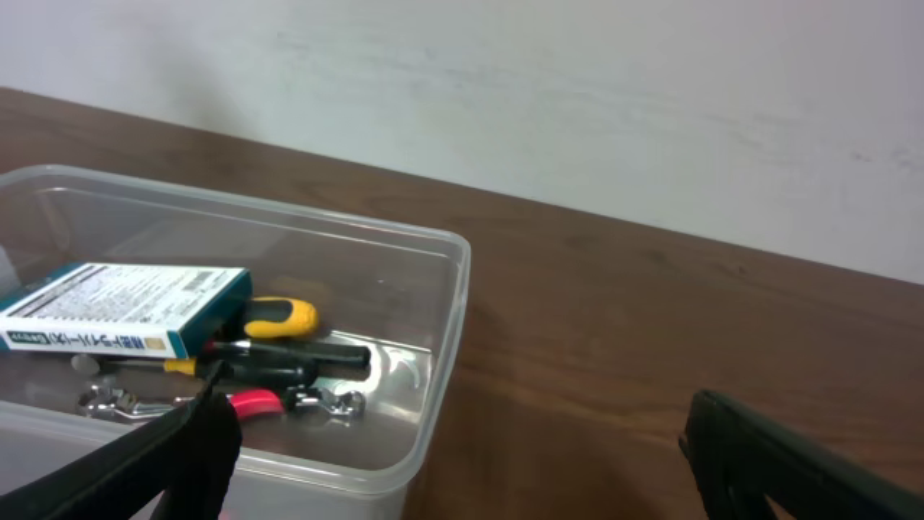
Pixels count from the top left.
(1) Can you estimate how long the screwdriver at x=277, y=317 is? No need to be exact.
Solution: 5 cm
(2) The screwdriver at x=277, y=317 width? No need to be exact.
Solution: 3 cm
